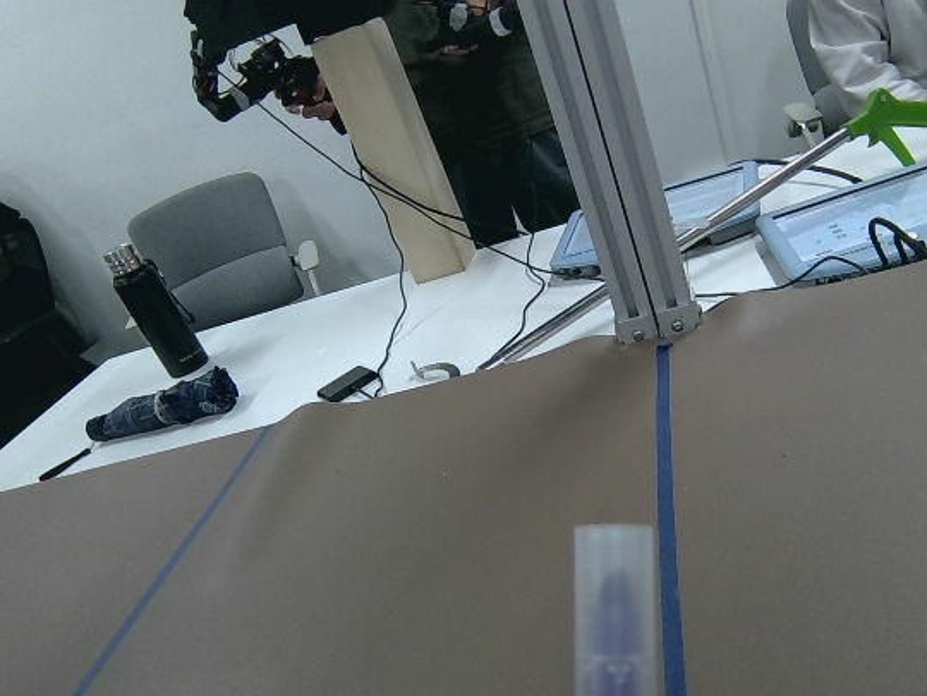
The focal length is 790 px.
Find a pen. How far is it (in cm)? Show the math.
Pixel: (617, 689)
Opposite edges: (575, 674), (658, 674)
Apparent size = 658 − 575 = 83 px
Actual size ≈ 1.5 cm
Distance = focal length × actual size / apparent size = 790 × 1.5 / 83 = 14.3 cm
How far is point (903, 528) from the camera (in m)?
0.405
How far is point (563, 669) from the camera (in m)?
0.404
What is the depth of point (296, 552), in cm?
58.0
